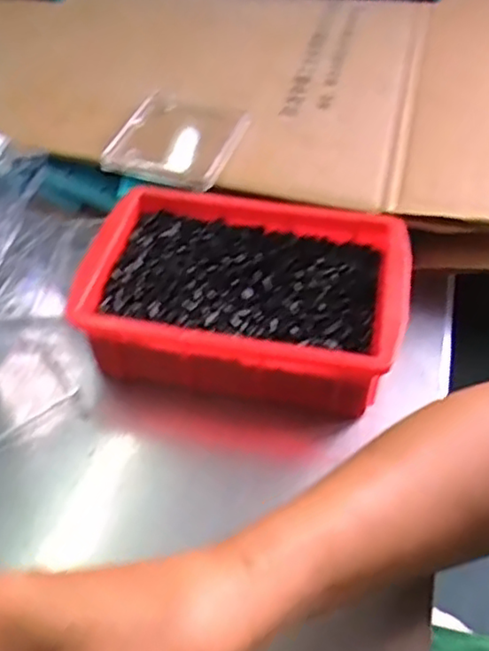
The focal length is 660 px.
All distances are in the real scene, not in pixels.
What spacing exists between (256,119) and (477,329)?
95.1 cm

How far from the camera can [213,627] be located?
0.715 ft

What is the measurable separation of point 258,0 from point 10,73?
25.4cm

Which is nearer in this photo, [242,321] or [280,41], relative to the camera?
[242,321]

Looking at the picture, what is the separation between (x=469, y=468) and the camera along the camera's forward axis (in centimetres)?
29.5

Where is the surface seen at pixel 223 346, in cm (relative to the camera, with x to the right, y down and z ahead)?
(-1.2, 1.2, 38.8)

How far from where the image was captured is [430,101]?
0.558 metres

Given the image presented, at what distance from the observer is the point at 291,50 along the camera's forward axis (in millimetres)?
596

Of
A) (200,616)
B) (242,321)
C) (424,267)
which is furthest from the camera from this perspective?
(424,267)

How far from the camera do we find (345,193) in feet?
1.587

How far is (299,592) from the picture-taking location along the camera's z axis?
23.9cm

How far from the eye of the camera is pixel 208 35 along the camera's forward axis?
1.912ft

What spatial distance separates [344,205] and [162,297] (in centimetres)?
15.1

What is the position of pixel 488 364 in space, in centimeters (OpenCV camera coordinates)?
(49.7, 7.9, 134.3)

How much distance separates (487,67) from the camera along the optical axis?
59.3cm

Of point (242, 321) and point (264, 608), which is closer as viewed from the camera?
point (264, 608)

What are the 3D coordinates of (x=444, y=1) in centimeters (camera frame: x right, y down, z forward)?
(20.8, -33.8, 67.0)

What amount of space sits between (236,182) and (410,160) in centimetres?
13.9

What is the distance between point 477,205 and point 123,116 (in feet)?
0.949

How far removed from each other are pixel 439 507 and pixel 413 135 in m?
0.343

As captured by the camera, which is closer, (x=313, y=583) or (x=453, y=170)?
(x=313, y=583)

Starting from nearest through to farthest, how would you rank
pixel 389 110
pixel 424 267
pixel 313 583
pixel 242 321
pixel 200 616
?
1. pixel 200 616
2. pixel 313 583
3. pixel 242 321
4. pixel 424 267
5. pixel 389 110

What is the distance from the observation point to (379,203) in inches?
18.76
